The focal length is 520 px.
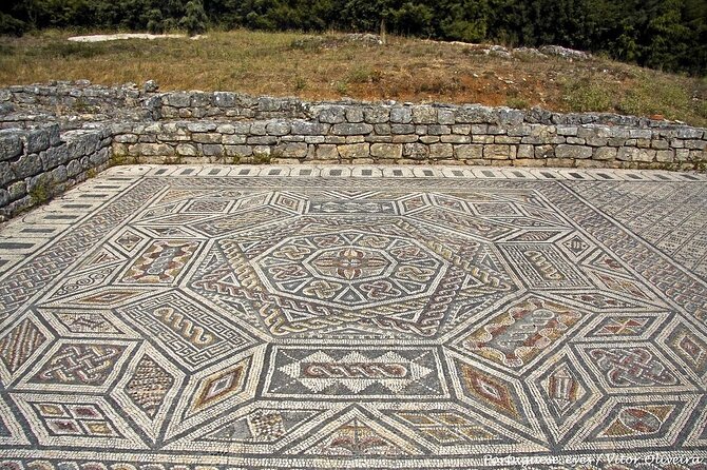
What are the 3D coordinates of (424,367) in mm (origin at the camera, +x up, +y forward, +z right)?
(-643, 2537, 346)

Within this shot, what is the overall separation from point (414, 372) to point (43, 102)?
419 inches

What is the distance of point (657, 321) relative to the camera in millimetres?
3004

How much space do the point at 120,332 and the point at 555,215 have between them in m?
3.81

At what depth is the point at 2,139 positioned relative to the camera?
4.37 metres

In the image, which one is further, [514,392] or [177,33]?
[177,33]

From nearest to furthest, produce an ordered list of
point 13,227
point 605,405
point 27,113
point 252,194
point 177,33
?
point 605,405
point 13,227
point 252,194
point 27,113
point 177,33

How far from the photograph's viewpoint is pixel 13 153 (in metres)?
4.52

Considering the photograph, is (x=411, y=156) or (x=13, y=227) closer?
(x=13, y=227)

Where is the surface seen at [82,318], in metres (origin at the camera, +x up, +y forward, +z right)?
(-0.47, 2.91, -1.51)

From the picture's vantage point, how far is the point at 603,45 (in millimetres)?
20609

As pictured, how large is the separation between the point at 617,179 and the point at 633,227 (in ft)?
6.18

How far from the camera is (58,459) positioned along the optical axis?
6.38ft

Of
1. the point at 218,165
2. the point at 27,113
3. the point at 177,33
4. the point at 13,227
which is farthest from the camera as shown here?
the point at 177,33

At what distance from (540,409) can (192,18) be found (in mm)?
23225

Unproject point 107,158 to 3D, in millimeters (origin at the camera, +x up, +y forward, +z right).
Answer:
(927, 6328, -2986)

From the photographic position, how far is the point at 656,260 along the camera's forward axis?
3871 mm

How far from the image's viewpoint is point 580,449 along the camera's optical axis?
80.4 inches

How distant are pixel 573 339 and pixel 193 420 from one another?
196 centimetres

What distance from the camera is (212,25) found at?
23781mm

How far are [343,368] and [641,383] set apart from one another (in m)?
1.40

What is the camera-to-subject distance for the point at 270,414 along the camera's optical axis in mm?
2203

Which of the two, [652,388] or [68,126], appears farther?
[68,126]
